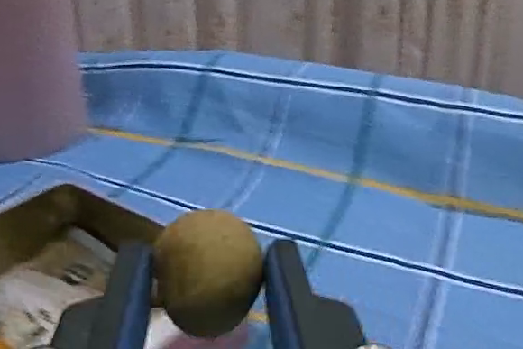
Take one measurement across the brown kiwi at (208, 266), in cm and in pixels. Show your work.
True size ≈ 2.8 cm
Edge pixels: (208, 209), (208, 337)
Size in pixels = 337 − 209 = 128 px
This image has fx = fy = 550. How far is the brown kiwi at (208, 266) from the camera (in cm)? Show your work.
Distance from the camera = focal length × true size ÷ size in pixels = 550 × 2.8 ÷ 128 = 12.0 cm
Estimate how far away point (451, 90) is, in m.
0.419
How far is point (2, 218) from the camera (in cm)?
30.8
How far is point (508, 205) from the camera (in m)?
0.348
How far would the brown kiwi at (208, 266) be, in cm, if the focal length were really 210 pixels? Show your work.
Distance from the camera = focal length × true size ÷ size in pixels = 210 × 2.8 ÷ 128 = 4.6 cm
